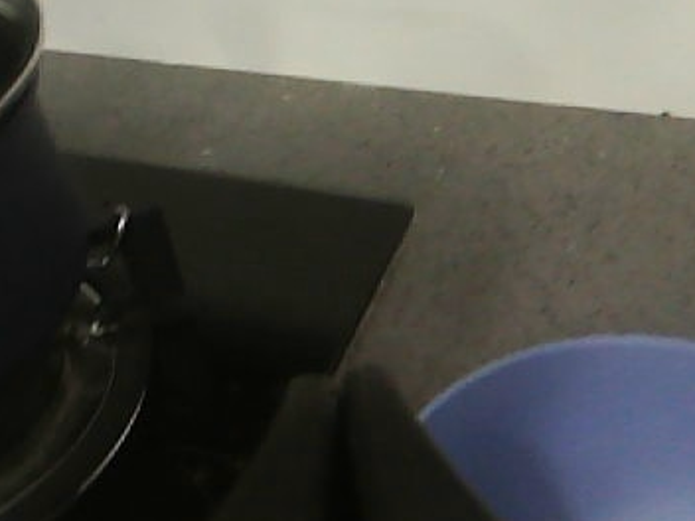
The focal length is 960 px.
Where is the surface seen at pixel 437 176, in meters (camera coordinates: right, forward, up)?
(0.045, 0.486, 0.042)

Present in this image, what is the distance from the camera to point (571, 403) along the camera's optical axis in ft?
0.993

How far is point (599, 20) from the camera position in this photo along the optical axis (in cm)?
48.7

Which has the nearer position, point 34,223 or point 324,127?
point 34,223

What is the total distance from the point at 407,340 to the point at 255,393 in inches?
2.63

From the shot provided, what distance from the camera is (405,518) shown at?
8.2cm

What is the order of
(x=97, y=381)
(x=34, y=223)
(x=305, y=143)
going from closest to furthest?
1. (x=34, y=223)
2. (x=97, y=381)
3. (x=305, y=143)

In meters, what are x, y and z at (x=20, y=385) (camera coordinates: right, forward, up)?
(-0.119, 0.358, -0.045)

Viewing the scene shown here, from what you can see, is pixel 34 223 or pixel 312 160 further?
pixel 312 160

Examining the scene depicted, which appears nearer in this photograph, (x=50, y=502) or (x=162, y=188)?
(x=50, y=502)

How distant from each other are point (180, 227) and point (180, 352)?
83 mm

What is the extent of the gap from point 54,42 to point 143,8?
0.081 metres

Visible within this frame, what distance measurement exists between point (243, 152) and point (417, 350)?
176 mm

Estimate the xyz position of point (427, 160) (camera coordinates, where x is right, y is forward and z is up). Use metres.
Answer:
(0.041, 0.497, 0.052)

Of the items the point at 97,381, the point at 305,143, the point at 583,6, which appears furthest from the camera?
the point at 305,143

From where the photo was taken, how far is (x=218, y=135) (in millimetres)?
536

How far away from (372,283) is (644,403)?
0.492 ft

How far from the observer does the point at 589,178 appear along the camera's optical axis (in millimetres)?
472

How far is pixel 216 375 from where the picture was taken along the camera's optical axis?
15.41 inches

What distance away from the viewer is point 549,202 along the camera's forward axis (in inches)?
18.20

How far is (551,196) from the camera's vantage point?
46.6 centimetres

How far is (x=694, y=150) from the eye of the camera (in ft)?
1.576

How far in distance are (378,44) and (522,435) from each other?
29.9 cm
